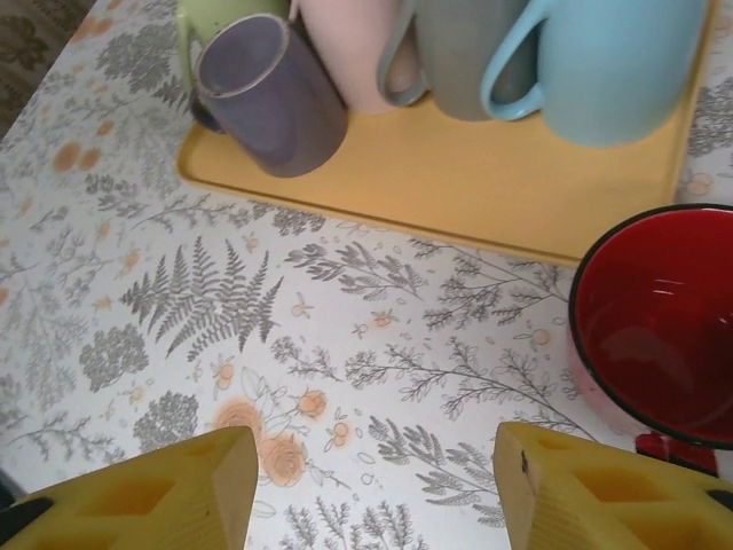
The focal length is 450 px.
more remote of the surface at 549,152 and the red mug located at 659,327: surface at 549,152
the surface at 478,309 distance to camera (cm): 27
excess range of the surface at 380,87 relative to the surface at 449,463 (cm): 7
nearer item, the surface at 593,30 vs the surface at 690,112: surface at 593,30
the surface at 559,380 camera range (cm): 24
